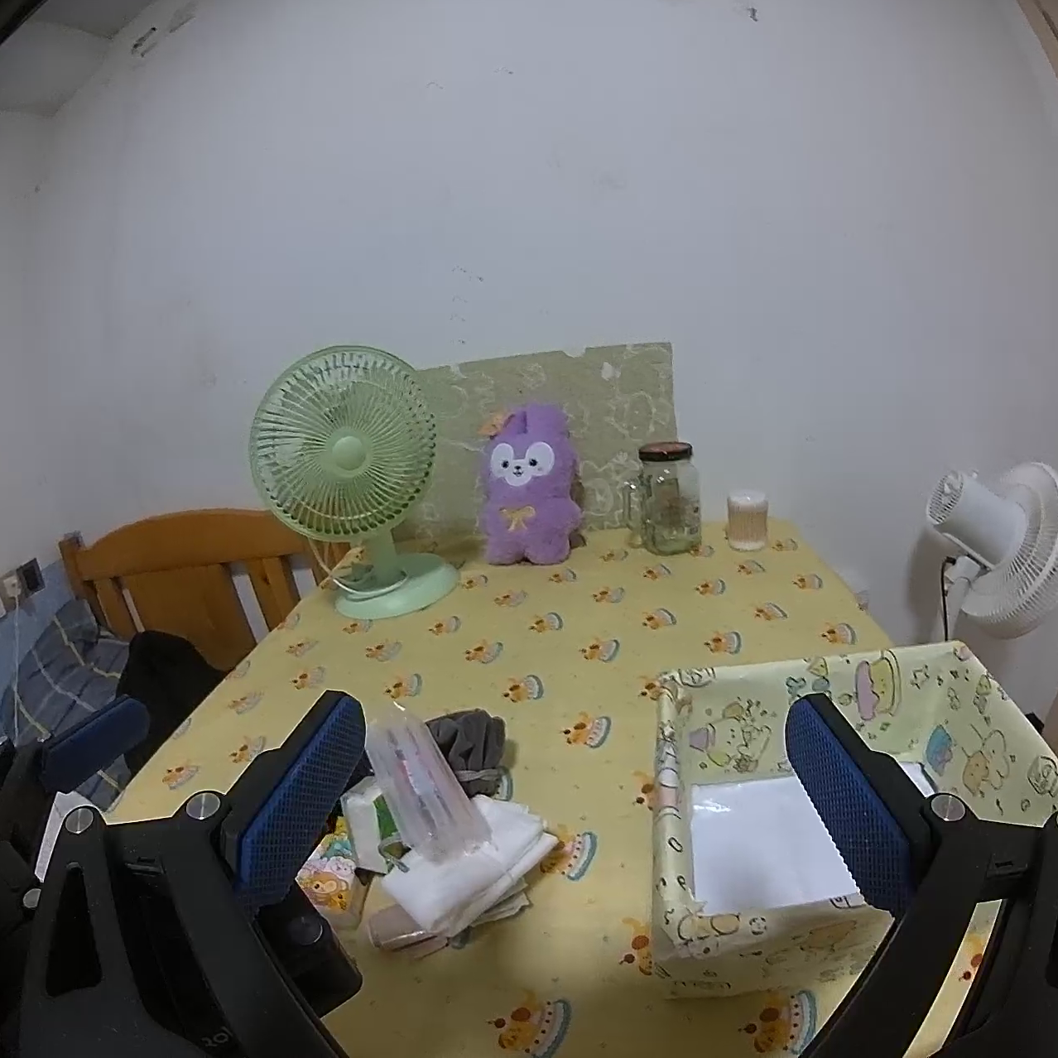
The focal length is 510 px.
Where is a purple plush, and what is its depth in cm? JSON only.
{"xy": [529, 517], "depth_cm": 67.1}
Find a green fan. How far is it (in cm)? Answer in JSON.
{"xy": [345, 424], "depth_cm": 47.8}
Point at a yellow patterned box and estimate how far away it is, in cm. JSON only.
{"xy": [930, 704], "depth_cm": 25.3}
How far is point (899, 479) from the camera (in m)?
0.73
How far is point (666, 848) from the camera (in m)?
0.17
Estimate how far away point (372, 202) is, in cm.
61.1
